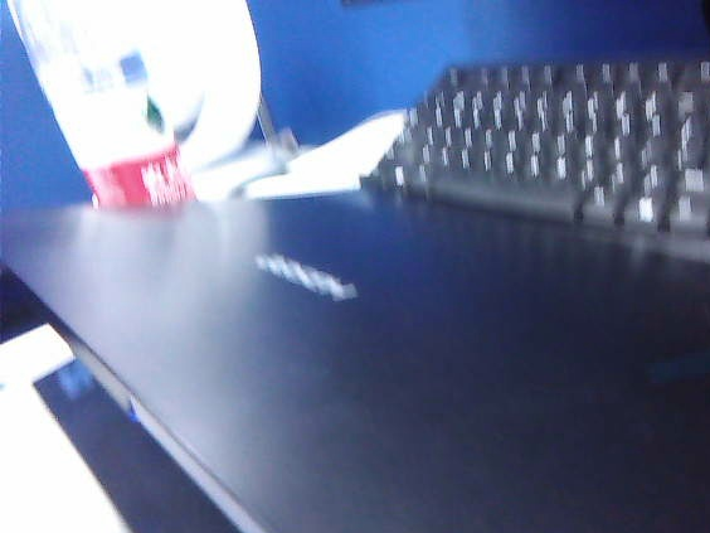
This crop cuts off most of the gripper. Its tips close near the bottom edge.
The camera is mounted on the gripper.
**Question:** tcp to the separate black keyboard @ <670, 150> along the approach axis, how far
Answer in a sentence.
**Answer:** Moving straight along its axis, the tool tip reaches the level of the separate black keyboard @ <670, 150> after 264 millimetres.

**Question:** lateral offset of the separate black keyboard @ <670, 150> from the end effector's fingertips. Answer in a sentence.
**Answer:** The left/right displacement of the separate black keyboard @ <670, 150> relative to the tool tip is 151 millimetres to the right.

